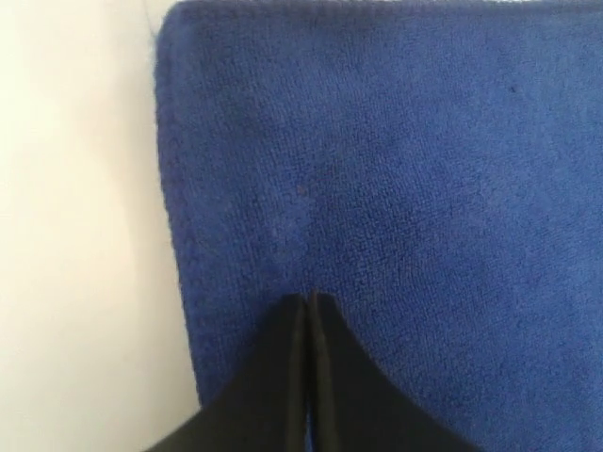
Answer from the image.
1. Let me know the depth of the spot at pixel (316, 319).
Maybe 100 mm.
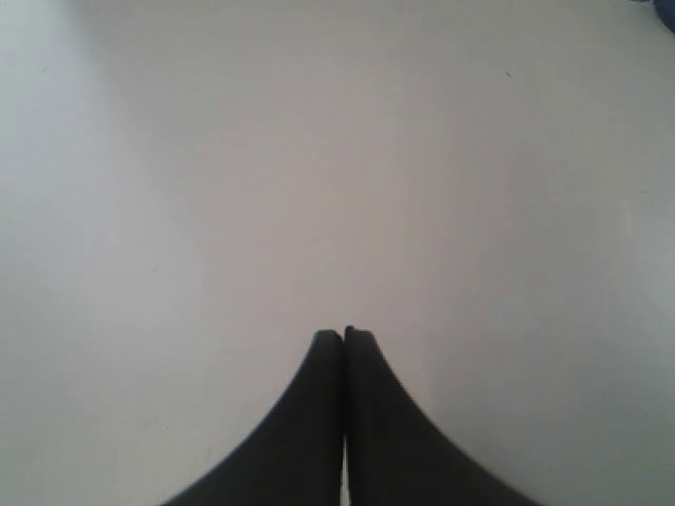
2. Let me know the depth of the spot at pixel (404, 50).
Maybe 417 mm.
